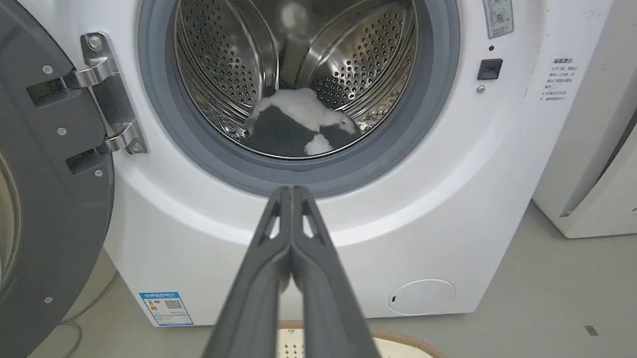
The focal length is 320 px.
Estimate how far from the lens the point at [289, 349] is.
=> approx. 488 mm
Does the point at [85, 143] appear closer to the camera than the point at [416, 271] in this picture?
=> yep
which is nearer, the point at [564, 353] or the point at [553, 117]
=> the point at [553, 117]
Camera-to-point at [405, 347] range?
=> approx. 454 mm
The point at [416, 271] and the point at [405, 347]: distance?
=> approx. 119 mm
